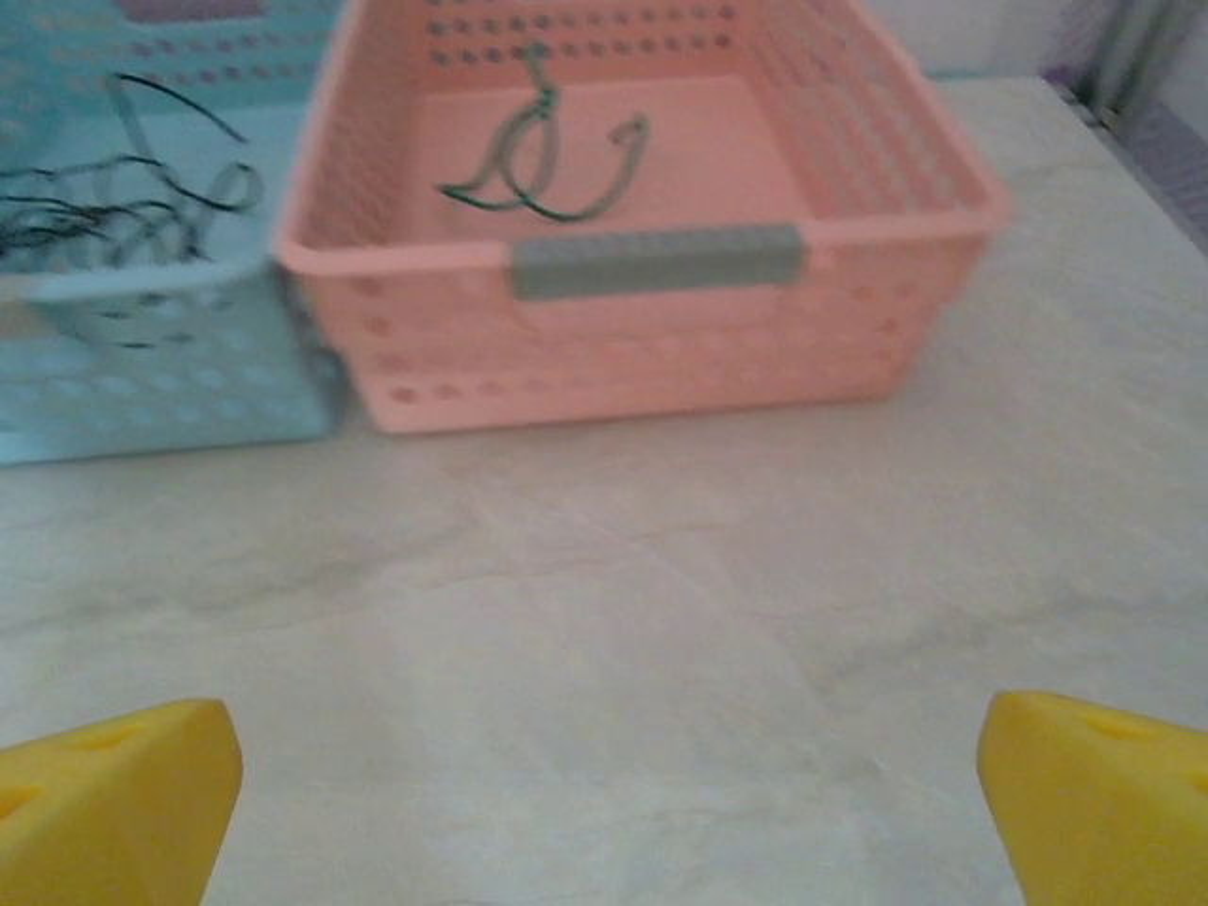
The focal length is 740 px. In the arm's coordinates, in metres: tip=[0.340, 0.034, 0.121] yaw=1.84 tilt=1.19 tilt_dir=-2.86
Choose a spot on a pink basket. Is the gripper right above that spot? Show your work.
Pink basket: pixel (699, 278)
Going straight down, the gripper lands: below the image
Offset right in the image ≈ 0.026 m
Offset up in the image ≈ 0.136 m
Image right, in the arm's axes = (cos(yaw), sin(yaw)) = (cos(1.84), sin(1.84)) = (-0.266, 0.964)
Image up, in the arm's axes = (-sin(yaw), cos(yaw)) = (-0.964, -0.266)
Move = offset right * image right + offset up * image up = 0.026 * (-0.266, 0.964) + 0.136 * (-0.964, -0.266) = (-0.138, -0.011) m
Goal = tip + move = (0.340, 0.034) + (-0.138, -0.011) = (0.202, 0.023) m
Length of the move = sqrt((-0.138)^2 + (-0.011)^2) = 0.138 m
Lined up (within 0.02 m)? 0.138 >= 0.02, so no
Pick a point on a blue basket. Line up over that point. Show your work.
Blue basket: pixel (140, 357)
Going straight down, the gripper lands: below the image
Offset right in the image ≈ -0.142 m
Offset up in the image ≈ 0.137 m
Image right, in the arm's axes = (cos(yaw), sin(yaw)) = (cos(1.84), sin(1.84)) = (-0.266, 0.964)
Image up, in the arm's axes = (-sin(yaw), cos(yaw)) = (-0.964, -0.266)
Move = offset right * image right + offset up * image up = -0.142 * (-0.266, 0.964) + 0.137 * (-0.964, -0.266) = (-0.094, -0.173) m
Goal = tip + move = (0.340, 0.034) + (-0.094, -0.173) = (0.246, -0.139) m
Length of the move = sqrt((-0.094)^2 + (-0.173)^2) = 0.197 m
Already lined up (within 0.02 m)? 0.197 >= 0.02, so no
